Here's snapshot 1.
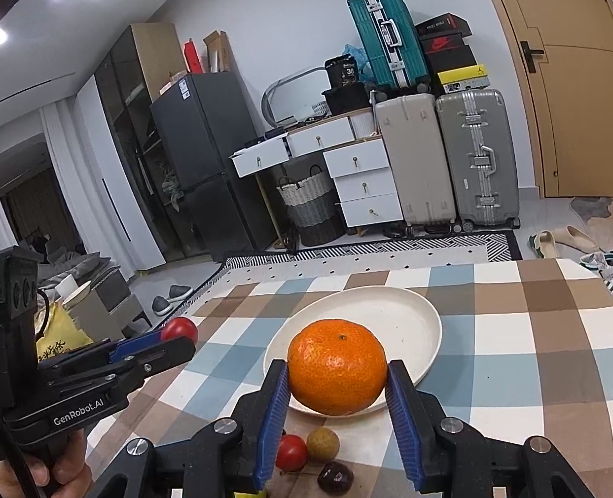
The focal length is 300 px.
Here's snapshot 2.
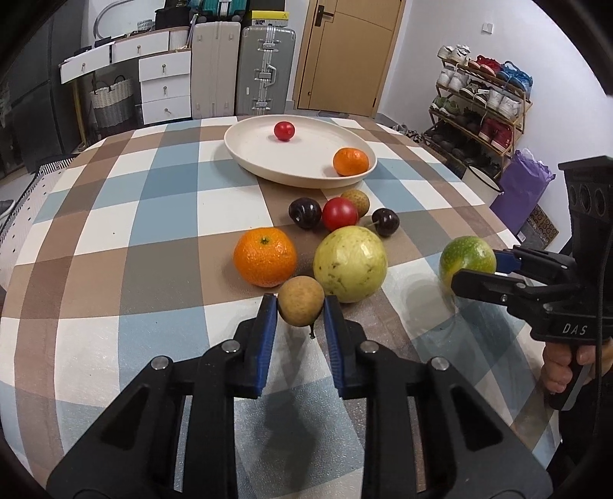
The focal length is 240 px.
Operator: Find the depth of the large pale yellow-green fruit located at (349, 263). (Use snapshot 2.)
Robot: The range from the camera to the large pale yellow-green fruit located at (349, 263) is 6.0 in.
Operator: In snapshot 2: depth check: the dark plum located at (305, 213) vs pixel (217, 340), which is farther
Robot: Comparing how far the dark plum located at (305, 213) and pixel (217, 340) are from the camera, the farther is the dark plum located at (305, 213).
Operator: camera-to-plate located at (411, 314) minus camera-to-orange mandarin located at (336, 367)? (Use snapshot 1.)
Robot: From the camera, the plate located at (411, 314) is more distant than the orange mandarin located at (336, 367) by 10.5 in.
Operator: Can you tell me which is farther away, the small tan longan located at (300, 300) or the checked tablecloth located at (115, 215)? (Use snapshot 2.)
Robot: Seen from the camera, of the small tan longan located at (300, 300) and the checked tablecloth located at (115, 215) the further one is the checked tablecloth.
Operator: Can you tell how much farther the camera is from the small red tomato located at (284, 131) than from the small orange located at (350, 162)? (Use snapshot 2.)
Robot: The depth gap between the small orange located at (350, 162) and the farther small red tomato located at (284, 131) is 2.5 in.
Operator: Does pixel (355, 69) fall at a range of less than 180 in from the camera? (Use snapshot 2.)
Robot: yes
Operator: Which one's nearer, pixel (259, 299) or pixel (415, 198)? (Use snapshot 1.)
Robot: In the depth comparison of pixel (259, 299) and pixel (415, 198), the closer one is pixel (259, 299).
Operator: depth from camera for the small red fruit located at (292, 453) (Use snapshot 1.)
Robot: Seen from the camera, the small red fruit located at (292, 453) lies at a depth of 9.0 in.
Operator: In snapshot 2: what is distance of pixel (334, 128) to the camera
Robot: The z-distance from the camera to pixel (334, 128) is 15.7 in.
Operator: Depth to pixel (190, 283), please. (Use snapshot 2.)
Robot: In camera coordinates, pixel (190, 283) has a depth of 6.9 in.
